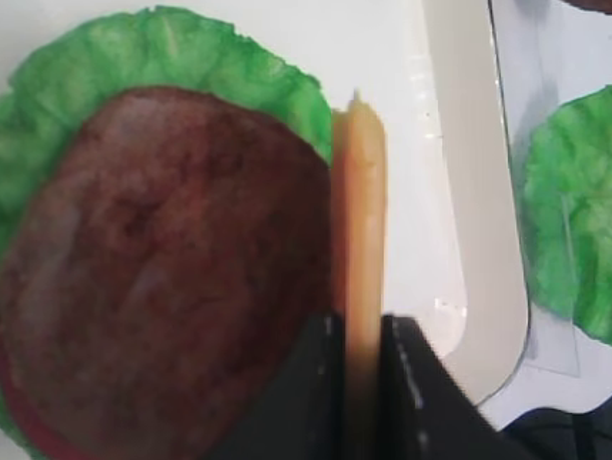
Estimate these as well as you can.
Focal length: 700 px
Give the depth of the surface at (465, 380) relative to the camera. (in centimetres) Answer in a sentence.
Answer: That's 27.5 centimeters.
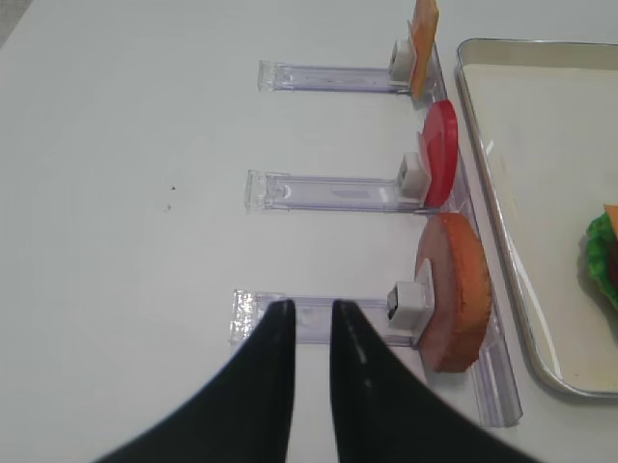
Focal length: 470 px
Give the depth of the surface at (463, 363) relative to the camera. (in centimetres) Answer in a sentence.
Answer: That's 26.2 centimeters.
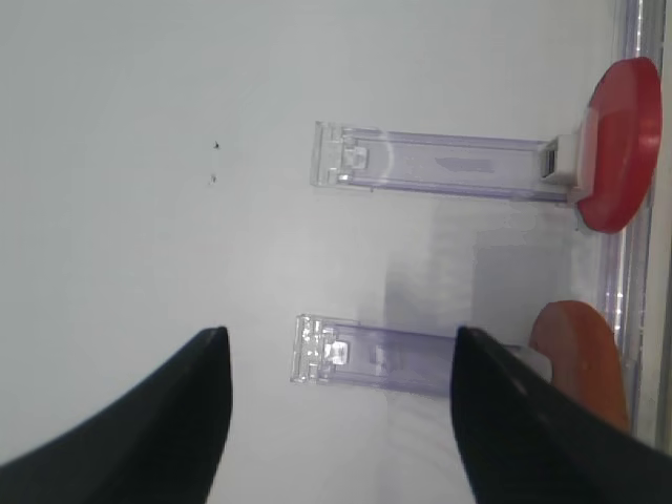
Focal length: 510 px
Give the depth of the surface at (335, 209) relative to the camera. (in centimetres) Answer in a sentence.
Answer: That's 30.5 centimeters.
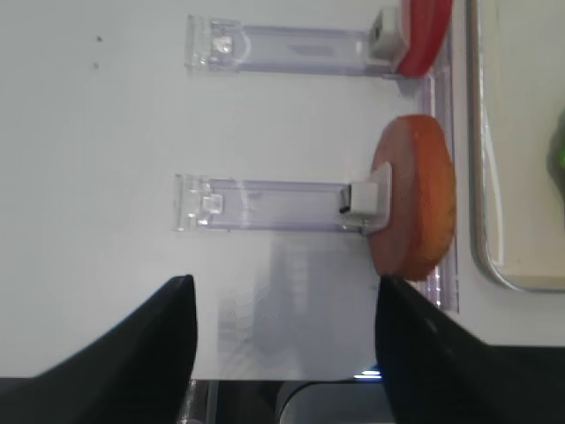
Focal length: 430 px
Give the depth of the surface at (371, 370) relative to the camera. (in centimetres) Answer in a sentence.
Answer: That's 27.7 centimeters.
